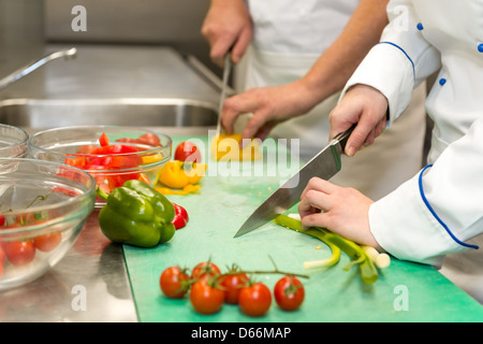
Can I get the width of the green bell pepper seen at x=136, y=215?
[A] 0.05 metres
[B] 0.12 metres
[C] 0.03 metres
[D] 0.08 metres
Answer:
D
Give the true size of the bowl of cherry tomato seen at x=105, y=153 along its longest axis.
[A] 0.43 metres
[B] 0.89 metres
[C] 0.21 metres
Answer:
C
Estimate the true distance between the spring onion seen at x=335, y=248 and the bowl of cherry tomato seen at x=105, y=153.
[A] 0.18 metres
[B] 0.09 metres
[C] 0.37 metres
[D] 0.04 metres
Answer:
C
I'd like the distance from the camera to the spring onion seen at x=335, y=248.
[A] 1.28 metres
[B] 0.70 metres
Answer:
A
